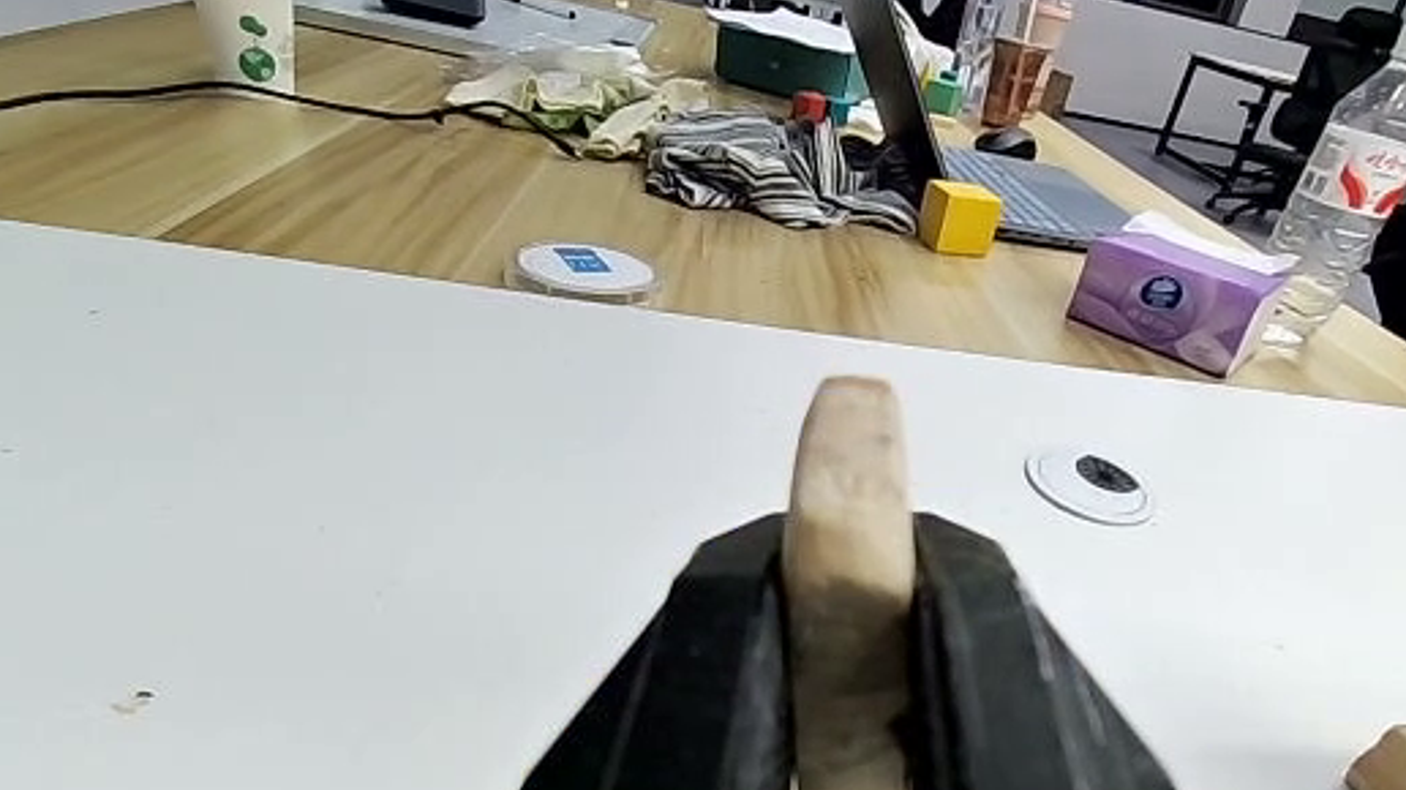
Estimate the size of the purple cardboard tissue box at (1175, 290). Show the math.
True span ≈ 11.8 cm
Opposite edges: (1086, 258), (1263, 321)
Span in the image = √((1263 − 1086)² + (321 − 258)²) = 188 px
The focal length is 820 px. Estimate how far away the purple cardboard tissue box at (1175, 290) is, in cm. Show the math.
Distance = focal length × true span / span in the image = 820 × 11.8 / 188 = 51.5 cm
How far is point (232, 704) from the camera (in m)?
0.196
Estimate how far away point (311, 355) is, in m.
0.323
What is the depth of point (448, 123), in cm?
66.8
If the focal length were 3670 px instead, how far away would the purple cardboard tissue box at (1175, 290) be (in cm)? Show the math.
Distance = focal length × true span / span in the image = 3670 × 11.8 / 188 = 230.4 cm
